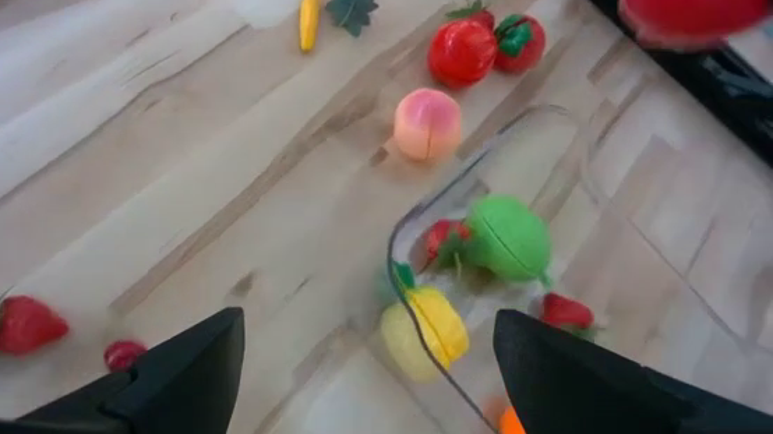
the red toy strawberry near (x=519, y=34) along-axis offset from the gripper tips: 12.8 inches
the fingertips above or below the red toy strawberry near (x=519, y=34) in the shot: below
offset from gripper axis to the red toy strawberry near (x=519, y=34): 5.9 inches to the right and 3.8 inches up
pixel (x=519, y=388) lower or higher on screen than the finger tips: lower
